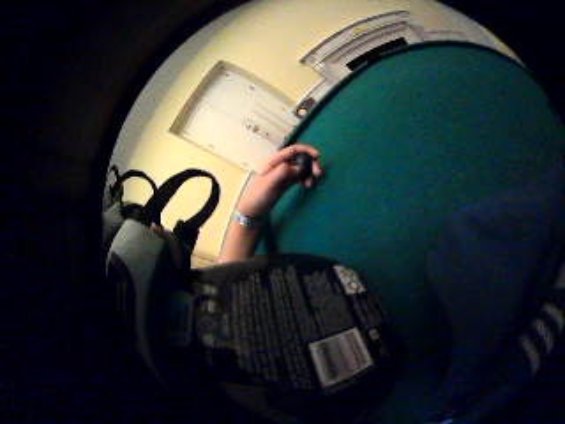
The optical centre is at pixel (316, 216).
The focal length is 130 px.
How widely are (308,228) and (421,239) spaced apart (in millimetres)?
147

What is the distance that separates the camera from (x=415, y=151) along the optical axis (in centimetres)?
10.9

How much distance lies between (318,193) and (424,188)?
0.514 ft

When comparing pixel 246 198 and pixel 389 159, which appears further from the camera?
pixel 246 198

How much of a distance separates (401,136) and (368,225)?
0.402 ft

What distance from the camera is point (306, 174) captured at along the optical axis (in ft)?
0.70

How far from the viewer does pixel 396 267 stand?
3.36 inches

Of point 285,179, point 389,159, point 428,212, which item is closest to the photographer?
point 428,212

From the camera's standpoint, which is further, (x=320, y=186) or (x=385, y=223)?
(x=320, y=186)

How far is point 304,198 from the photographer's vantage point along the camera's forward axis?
0.824ft

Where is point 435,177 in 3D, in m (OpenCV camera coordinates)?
(0.100, -0.033, 0.084)

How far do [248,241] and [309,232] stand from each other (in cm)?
10.0

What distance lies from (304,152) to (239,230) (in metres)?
0.16

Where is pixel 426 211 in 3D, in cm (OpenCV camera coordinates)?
(8.5, -0.4, 8.3)

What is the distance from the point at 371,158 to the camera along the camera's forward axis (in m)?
0.16

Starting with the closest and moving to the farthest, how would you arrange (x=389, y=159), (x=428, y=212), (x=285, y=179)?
(x=428, y=212) → (x=389, y=159) → (x=285, y=179)

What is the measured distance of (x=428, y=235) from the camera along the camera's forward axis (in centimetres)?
7.6

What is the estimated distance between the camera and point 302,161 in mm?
204

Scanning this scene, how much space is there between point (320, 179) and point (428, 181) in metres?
0.18

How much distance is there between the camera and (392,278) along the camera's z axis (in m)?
0.08

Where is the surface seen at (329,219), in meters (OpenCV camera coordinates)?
(0.017, 0.004, 0.170)

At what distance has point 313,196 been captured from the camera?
0.746 ft

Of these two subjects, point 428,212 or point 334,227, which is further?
point 334,227
